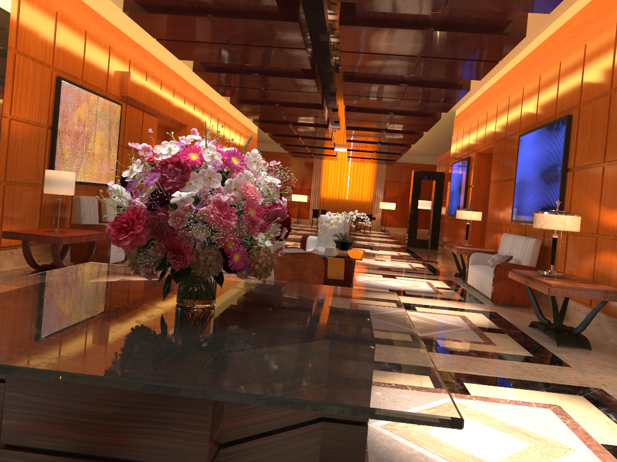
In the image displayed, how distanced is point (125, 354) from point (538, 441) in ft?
7.92

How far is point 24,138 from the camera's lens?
6.75 m

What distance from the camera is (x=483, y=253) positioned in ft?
28.7

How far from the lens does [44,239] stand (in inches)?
233

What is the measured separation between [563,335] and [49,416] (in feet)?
16.3

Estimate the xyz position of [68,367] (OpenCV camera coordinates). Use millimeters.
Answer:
(-529, 350, 1178)

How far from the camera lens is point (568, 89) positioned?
23.3 ft

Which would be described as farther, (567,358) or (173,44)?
(173,44)

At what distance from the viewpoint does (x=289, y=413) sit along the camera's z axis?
5.12ft

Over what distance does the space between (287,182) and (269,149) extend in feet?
6.75

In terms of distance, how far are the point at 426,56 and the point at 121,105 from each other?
526 cm

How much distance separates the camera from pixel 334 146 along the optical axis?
68.1ft

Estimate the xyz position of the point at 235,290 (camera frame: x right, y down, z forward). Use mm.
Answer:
(-318, 353, 2317)

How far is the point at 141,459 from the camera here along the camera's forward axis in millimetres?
1287

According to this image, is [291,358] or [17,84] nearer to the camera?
[291,358]

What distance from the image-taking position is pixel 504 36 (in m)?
6.21

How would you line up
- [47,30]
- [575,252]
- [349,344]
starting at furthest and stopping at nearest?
[47,30]
[575,252]
[349,344]

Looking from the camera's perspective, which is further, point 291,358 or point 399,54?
point 399,54

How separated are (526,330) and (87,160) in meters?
6.63

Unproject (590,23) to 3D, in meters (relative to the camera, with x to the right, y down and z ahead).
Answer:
(3.51, -2.32, 6.64)

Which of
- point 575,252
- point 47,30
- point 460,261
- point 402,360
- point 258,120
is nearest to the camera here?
point 402,360

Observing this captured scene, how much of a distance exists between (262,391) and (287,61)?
7.54 m

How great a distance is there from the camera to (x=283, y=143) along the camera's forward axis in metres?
20.0
